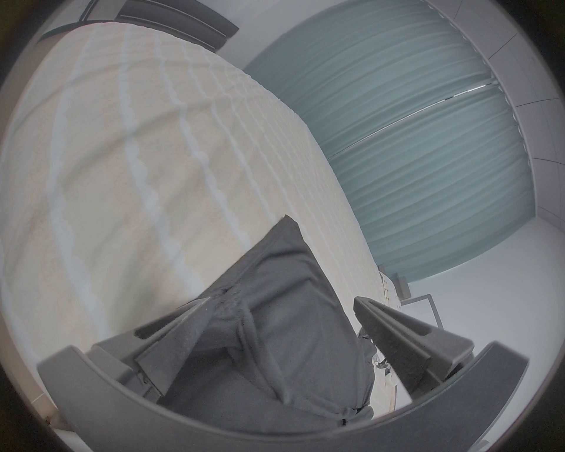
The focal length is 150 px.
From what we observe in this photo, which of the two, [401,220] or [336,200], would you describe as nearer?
[336,200]

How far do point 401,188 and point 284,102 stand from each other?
1517mm

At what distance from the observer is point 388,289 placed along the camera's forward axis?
3.723 ft

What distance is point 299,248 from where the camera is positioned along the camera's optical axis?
254 mm

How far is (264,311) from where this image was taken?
0.15 m

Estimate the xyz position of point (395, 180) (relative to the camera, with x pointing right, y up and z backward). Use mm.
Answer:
(1099, 442, -1242)

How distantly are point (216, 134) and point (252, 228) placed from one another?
159 millimetres

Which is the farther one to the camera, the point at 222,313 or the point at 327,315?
the point at 327,315

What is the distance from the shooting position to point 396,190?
1.27 m

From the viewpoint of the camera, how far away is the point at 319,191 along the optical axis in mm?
536

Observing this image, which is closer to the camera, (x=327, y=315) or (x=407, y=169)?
(x=327, y=315)

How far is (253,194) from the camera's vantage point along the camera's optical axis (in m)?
0.23

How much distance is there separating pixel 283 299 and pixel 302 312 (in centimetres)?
4.8

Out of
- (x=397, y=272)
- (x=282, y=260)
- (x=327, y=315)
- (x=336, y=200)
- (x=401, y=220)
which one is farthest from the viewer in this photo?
(x=397, y=272)

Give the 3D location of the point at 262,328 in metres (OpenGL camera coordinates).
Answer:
(-0.020, -0.108, -0.143)

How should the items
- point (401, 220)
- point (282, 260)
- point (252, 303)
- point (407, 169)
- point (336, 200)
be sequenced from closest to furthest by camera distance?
point (252, 303) → point (282, 260) → point (336, 200) → point (407, 169) → point (401, 220)

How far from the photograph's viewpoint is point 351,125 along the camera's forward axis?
1.24 metres

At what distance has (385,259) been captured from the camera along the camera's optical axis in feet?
5.12

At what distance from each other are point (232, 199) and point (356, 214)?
157.3 centimetres

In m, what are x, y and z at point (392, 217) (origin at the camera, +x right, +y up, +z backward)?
(1.133, 0.092, -1.366)

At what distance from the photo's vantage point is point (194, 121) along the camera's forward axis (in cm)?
17.5

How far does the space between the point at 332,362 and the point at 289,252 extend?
0.22 metres

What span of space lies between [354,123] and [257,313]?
5.546 feet
